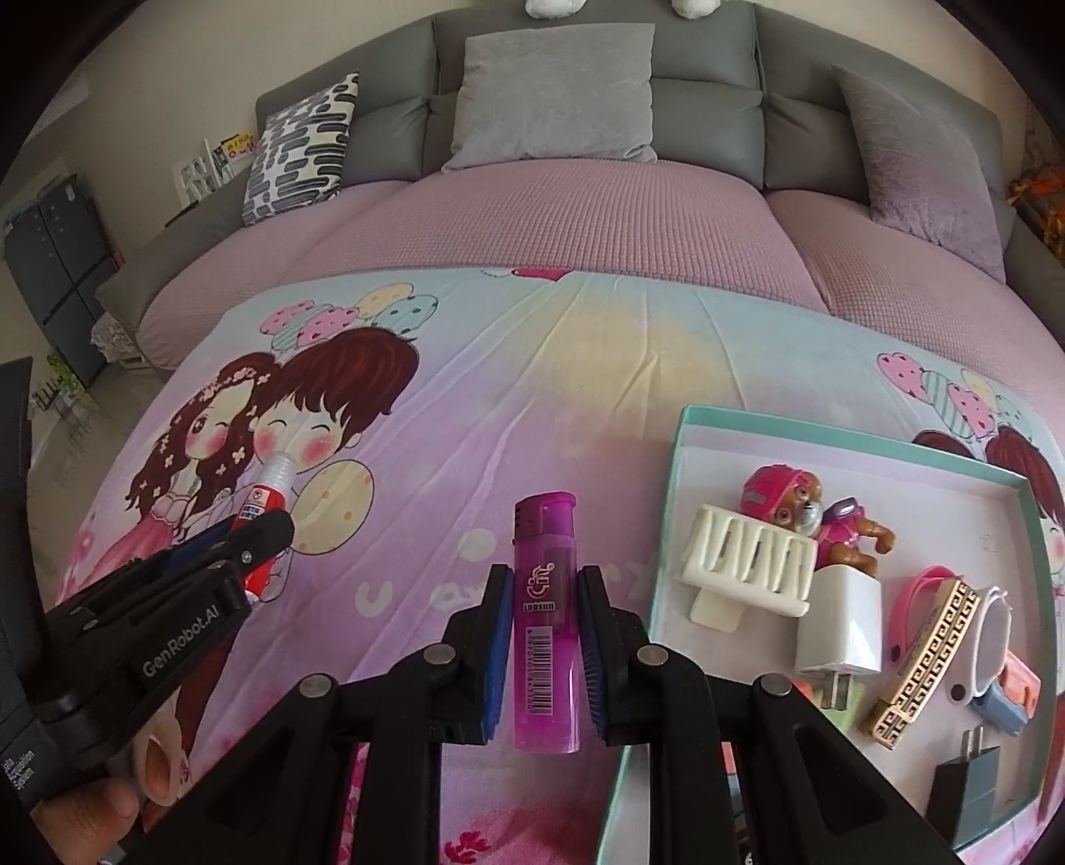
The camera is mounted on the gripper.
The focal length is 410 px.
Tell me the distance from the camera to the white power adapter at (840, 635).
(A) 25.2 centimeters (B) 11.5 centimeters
(B) 11.5 centimeters

